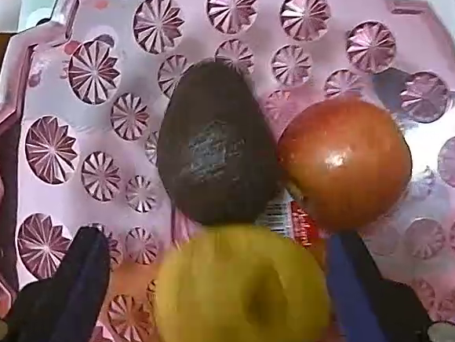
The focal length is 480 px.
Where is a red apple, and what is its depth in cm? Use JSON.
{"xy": [343, 162], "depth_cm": 21.1}
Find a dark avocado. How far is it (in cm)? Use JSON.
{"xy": [216, 153], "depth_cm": 21.0}
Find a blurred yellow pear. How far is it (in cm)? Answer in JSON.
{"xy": [242, 310], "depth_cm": 16.9}
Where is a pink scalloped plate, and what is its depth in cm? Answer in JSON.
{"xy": [27, 181], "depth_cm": 18.5}
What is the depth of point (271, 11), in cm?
26.6
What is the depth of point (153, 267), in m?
0.227
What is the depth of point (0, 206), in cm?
16.9
